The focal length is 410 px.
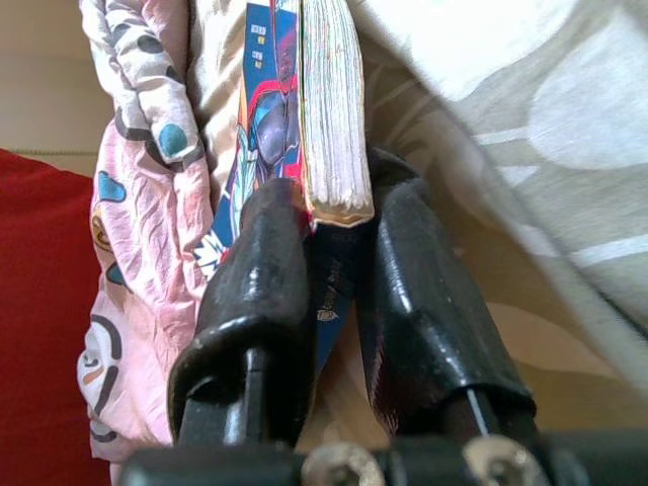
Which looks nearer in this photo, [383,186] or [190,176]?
[383,186]

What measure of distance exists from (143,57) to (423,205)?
14.63 inches

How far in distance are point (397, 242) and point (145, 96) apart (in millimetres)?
343

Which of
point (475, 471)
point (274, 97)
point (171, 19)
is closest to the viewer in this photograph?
point (475, 471)

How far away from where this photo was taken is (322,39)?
95 millimetres

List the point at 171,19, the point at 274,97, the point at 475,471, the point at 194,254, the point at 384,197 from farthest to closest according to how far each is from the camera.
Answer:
the point at 171,19, the point at 194,254, the point at 274,97, the point at 384,197, the point at 475,471

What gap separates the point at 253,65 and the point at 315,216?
12.1cm

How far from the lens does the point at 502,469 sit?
5.1cm

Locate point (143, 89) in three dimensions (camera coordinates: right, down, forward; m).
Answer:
(-0.152, -0.128, 0.345)

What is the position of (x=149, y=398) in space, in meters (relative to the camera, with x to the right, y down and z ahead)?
(-0.155, 0.143, 0.363)

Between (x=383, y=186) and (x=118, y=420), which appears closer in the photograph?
(x=383, y=186)

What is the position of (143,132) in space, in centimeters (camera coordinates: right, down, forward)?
(-14.7, -8.9, 33.5)

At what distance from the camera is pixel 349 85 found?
0.278 ft

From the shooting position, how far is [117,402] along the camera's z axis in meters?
0.42

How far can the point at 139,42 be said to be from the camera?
14.20 inches

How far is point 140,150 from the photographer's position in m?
0.33

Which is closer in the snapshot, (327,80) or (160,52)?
(327,80)

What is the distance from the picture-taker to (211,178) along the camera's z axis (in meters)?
0.32

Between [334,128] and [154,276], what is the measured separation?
0.921 ft

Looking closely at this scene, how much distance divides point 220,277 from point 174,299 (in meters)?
0.26

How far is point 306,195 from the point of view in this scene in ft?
0.24

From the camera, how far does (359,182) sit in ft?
0.23

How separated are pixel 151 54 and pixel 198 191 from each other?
0.497 ft
